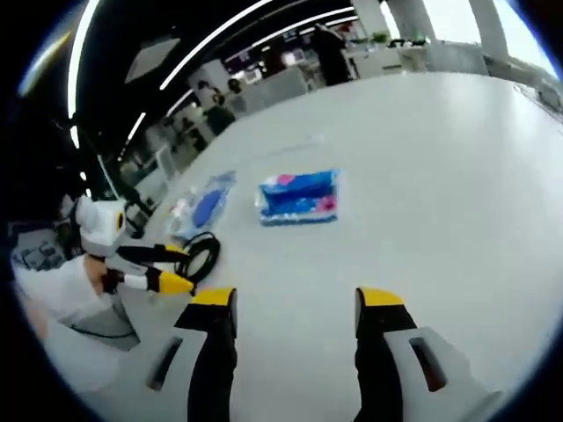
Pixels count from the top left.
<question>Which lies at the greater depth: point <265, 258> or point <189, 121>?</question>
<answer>point <189, 121></answer>
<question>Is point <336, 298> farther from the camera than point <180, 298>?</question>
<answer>No.</answer>
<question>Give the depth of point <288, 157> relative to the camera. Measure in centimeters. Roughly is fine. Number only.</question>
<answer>42</answer>
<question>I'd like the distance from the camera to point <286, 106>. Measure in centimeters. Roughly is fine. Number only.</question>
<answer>81</answer>
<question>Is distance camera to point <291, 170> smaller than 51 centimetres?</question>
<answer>Yes.</answer>
